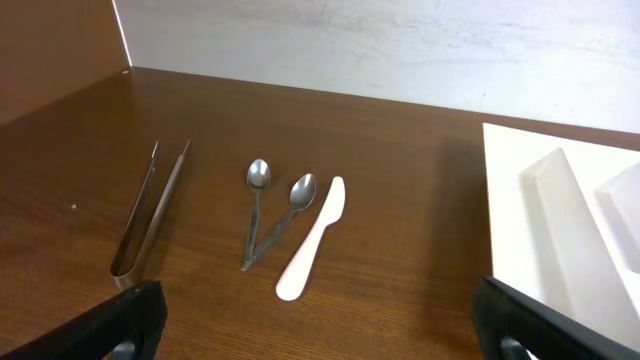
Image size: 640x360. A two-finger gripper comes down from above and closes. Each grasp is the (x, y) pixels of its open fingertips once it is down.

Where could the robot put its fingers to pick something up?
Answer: [[243, 175], [275, 186]]

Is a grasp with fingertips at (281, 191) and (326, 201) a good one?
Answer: Yes

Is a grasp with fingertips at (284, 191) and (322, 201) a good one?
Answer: Yes

